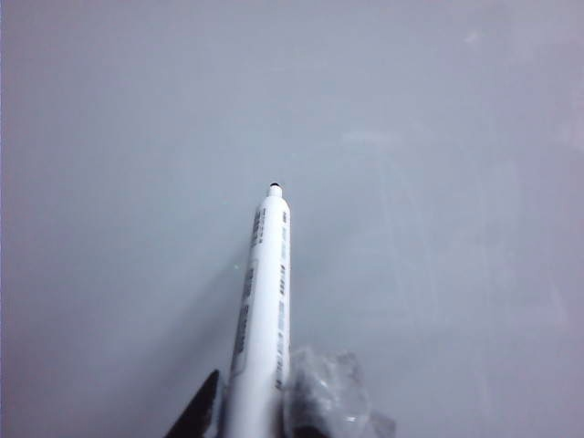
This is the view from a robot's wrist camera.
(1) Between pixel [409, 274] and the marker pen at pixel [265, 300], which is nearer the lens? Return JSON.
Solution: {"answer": "marker pen at pixel [265, 300]"}
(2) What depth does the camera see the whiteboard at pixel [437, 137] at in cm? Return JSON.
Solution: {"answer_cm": 23.1}
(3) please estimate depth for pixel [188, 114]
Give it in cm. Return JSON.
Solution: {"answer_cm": 26.2}
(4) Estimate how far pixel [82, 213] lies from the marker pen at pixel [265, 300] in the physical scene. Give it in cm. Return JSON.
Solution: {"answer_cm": 24.4}
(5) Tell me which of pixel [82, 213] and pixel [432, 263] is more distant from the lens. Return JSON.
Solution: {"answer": "pixel [82, 213]"}
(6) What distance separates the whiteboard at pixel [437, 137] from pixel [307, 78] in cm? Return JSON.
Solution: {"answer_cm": 8.0}
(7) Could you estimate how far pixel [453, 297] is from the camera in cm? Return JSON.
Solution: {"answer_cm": 25.4}
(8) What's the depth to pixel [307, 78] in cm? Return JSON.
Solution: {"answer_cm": 23.5}
